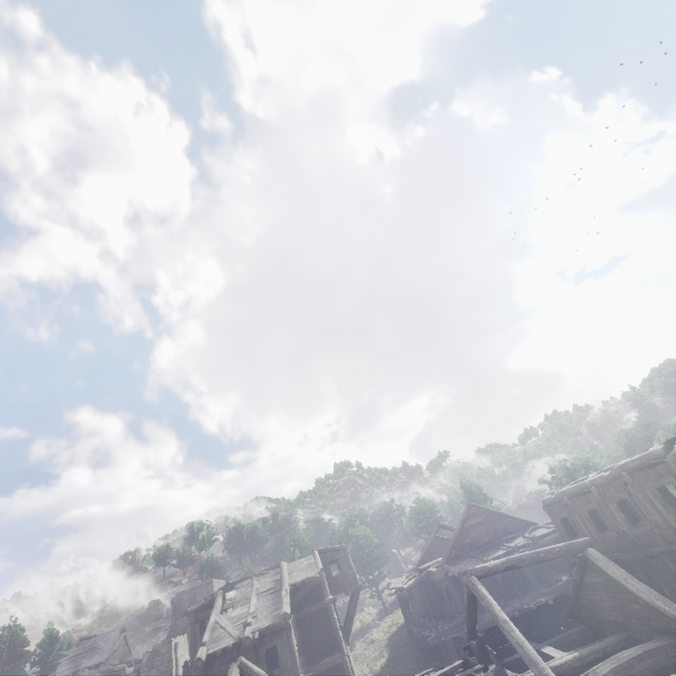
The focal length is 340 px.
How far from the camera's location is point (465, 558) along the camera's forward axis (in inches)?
985

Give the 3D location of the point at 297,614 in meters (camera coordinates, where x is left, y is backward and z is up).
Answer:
(2.58, -21.48, -17.56)

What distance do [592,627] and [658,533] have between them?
4.70 meters

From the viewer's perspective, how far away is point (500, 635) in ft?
48.0

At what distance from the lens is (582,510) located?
16312 mm

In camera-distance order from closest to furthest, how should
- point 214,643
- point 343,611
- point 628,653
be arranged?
point 628,653 → point 214,643 → point 343,611

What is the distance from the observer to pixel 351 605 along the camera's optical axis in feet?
77.7

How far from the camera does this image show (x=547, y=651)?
12766 millimetres

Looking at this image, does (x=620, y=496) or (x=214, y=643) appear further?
(x=214, y=643)

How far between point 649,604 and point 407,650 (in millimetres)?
23326

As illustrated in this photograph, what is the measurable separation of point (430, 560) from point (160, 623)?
74.8m

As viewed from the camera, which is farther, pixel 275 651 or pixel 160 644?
pixel 160 644

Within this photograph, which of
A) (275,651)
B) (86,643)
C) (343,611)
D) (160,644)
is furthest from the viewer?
(343,611)

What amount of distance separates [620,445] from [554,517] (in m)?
36.2

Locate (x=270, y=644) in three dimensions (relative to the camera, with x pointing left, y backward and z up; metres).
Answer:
(3.73, -18.78, -17.05)

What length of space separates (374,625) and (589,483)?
3145 centimetres

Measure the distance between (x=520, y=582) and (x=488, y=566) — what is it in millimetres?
14995

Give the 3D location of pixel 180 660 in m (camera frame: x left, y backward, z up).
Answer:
(14.72, -31.52, -30.09)

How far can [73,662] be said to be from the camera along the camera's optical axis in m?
35.1

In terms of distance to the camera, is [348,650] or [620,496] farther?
[348,650]

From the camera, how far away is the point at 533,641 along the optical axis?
15242mm

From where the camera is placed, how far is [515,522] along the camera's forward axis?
2689 cm

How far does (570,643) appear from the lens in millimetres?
13344
